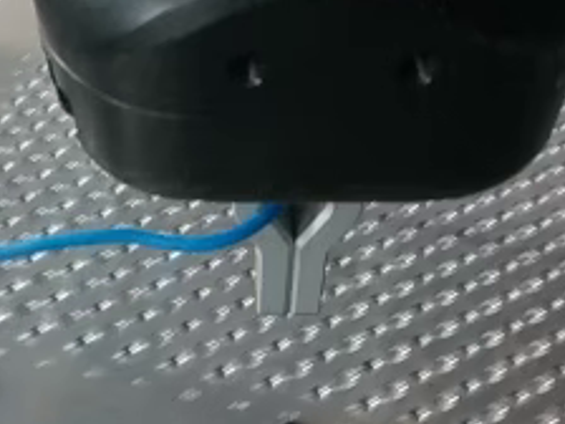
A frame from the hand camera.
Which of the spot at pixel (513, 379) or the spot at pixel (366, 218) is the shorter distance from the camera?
The spot at pixel (513, 379)
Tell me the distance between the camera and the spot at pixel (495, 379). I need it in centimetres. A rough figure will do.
~33 cm
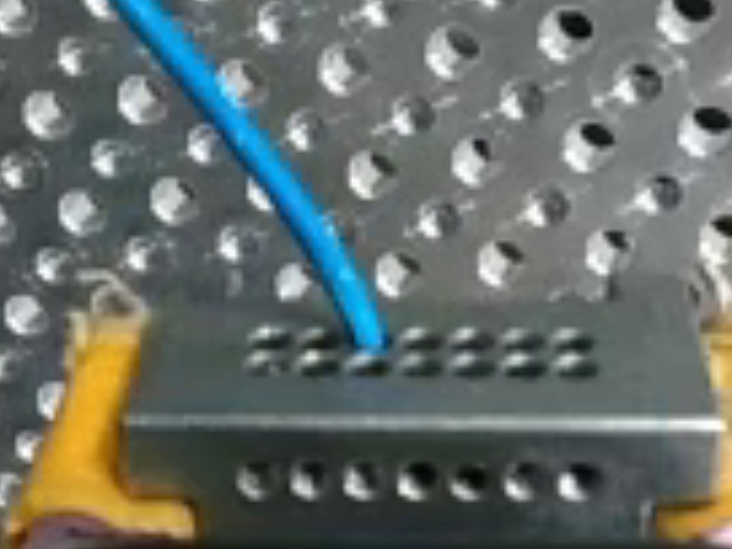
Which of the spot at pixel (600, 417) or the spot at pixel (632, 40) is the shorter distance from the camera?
The spot at pixel (600, 417)
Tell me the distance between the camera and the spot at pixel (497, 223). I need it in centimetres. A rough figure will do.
~29 cm
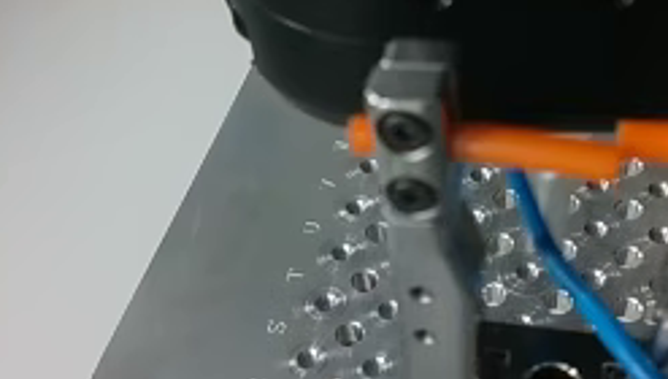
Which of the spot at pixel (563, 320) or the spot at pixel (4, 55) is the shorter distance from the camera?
The spot at pixel (563, 320)
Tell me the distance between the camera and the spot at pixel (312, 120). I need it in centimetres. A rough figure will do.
~31 cm
